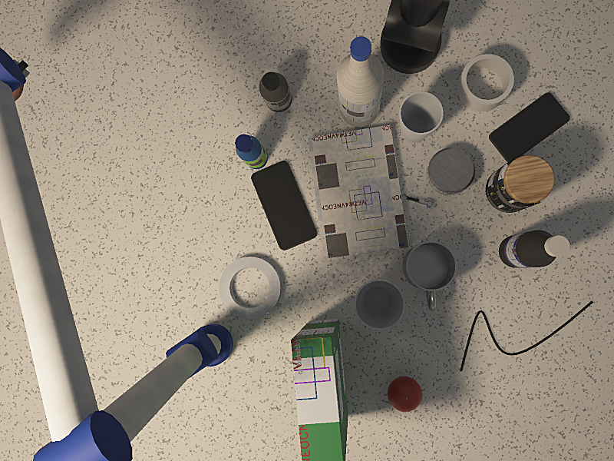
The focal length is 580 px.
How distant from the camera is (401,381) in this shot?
1019mm

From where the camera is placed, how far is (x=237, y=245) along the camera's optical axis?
3.632 ft

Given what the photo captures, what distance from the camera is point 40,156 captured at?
1154 mm

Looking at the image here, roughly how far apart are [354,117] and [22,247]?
2.059 ft

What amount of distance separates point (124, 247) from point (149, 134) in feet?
0.74

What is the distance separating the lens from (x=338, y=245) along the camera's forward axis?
3.510ft

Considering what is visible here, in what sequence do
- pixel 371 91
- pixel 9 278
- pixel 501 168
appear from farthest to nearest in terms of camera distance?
1. pixel 9 278
2. pixel 501 168
3. pixel 371 91

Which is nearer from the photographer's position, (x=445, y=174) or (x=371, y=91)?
(x=371, y=91)

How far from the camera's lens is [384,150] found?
107.5 centimetres

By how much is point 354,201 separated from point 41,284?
2.035 ft

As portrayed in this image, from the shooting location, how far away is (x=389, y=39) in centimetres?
100.3

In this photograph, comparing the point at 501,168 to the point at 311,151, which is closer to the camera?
the point at 501,168

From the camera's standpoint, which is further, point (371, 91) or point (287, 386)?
point (287, 386)

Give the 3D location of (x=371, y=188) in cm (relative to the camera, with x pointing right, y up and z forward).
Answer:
(11.9, 7.8, 107.2)

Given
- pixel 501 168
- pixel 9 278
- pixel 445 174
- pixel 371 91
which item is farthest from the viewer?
pixel 9 278

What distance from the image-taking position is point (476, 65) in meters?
1.07

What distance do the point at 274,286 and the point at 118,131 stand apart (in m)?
0.44

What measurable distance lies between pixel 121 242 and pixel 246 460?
0.48 meters

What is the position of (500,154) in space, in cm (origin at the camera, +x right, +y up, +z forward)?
(36.1, 14.1, 107.7)

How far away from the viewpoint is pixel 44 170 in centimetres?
115.1

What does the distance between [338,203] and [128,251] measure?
421mm

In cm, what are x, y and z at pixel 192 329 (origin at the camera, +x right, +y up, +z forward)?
(-22.0, -19.0, 110.3)

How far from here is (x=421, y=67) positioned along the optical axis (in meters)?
1.07
